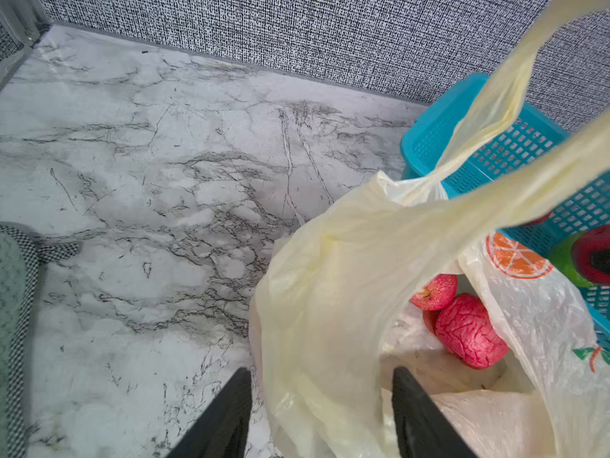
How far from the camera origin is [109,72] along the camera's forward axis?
367mm

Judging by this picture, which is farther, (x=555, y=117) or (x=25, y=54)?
(x=555, y=117)

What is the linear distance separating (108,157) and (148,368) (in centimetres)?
22.5

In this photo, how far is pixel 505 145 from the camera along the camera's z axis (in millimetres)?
404

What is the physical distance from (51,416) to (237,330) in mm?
142

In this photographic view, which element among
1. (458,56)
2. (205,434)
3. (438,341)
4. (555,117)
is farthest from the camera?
(555,117)

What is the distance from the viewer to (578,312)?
0.568 feet

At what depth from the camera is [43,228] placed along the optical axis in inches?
10.37

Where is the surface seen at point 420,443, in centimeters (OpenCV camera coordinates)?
(3.1, 5.4, 6.6)

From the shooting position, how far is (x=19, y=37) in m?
0.393

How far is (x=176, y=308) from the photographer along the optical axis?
0.253 m

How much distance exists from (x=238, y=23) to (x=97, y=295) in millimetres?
412

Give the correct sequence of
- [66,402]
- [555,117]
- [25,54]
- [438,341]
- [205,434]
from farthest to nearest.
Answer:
[555,117]
[25,54]
[438,341]
[66,402]
[205,434]

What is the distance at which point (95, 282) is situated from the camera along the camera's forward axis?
0.821 ft

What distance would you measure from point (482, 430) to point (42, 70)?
580mm

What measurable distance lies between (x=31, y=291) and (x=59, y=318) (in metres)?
0.030

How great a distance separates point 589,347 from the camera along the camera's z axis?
6.61 inches

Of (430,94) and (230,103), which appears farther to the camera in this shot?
(430,94)

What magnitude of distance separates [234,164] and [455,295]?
0.302 m

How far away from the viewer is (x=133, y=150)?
32.0 centimetres

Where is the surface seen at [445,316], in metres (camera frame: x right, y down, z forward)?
(0.151, 0.088, 0.267)

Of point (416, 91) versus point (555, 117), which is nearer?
point (416, 91)

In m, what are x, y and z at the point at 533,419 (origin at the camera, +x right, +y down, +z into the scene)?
(0.162, 0.126, 0.171)
